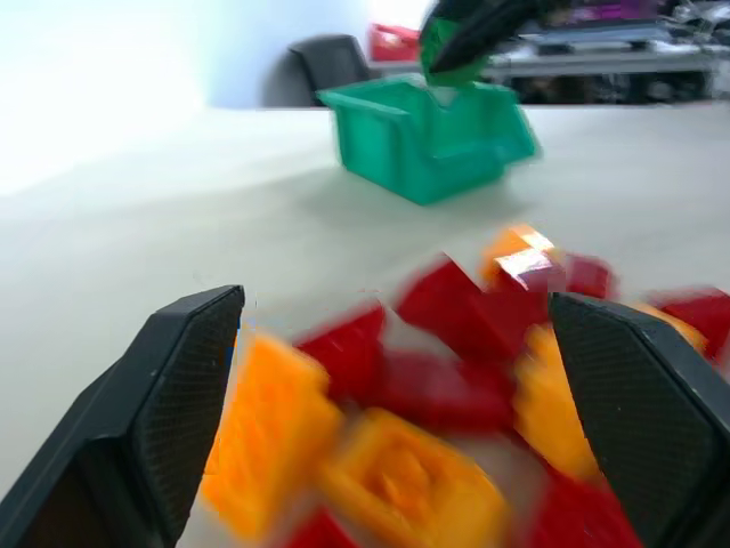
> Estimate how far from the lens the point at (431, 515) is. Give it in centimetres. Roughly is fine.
14 centimetres
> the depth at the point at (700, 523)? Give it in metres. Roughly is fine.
0.06 metres
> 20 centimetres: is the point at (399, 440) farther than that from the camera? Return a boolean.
false
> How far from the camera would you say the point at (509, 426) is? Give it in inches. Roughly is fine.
7 inches
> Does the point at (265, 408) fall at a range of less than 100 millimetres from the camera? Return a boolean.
false
